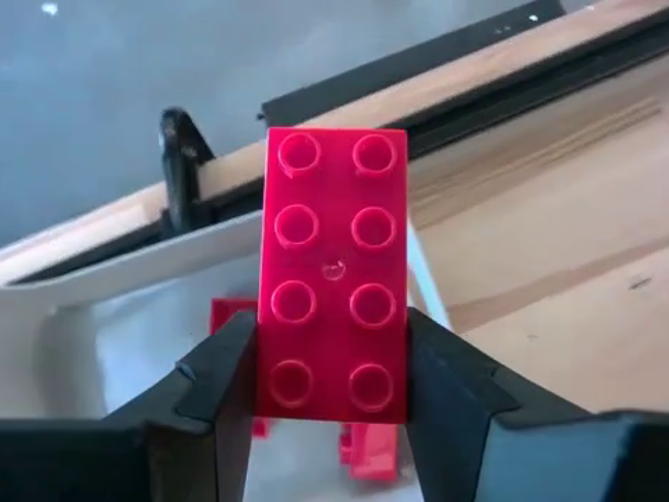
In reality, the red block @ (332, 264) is 3.0 centimeters wide.
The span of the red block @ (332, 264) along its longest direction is 6.1 centimeters.
